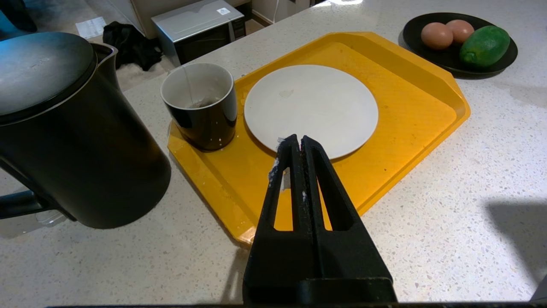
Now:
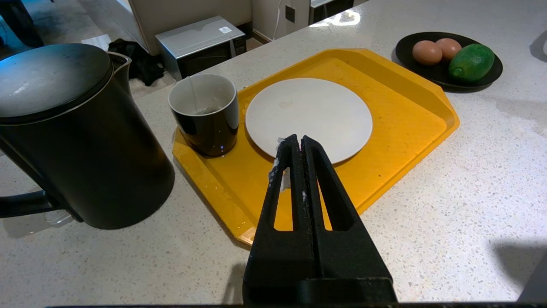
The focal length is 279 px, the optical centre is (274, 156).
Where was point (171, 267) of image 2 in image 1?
[169, 268]
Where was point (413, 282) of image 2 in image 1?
[420, 283]
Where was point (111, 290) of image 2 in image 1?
[107, 292]
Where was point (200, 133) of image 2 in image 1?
[196, 126]
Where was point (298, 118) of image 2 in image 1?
[299, 108]
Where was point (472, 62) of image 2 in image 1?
[486, 46]
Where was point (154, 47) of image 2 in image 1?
[151, 30]
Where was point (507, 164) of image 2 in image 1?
[520, 156]
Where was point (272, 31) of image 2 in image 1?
[272, 11]
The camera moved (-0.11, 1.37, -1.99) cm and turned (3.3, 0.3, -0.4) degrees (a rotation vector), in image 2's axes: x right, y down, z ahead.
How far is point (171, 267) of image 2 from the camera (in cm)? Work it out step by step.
Match in image 1: (169, 268)
Lens distortion: small
Corrected for the turn = (169, 268) rotated by (-3.3, -0.3, 0.4) degrees = (164, 287)
Parallax in y = 287 - 267 = 20 px
Pixels from centre = 287 - 156 = 131 px
Depth = (focal length * move down - pixels from centre * move ahead) / parallax = (279 * 1.37 - 131 * (-1.99)) / 20 = (382.23 - (-260.69)) / 20 = 642.92 / 20 = 32.1 cm
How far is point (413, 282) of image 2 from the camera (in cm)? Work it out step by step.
Match in image 1: (420, 283)
Lens distortion: small
Corrected for the turn = (420, 283) rotated by (-3.3, -0.3, 0.4) degrees = (421, 304)
Parallax in y = 304 - 282 = 22 px
Pixels from centre = 304 - 156 = 148 px
Depth = (focal length * move down - pixels from centre * move ahead) / parallax = (279 * 1.37 - 148 * (-1.99)) / 22 = (382.23 - (-294.52)) / 22 = 676.75 / 22 = 30.8 cm
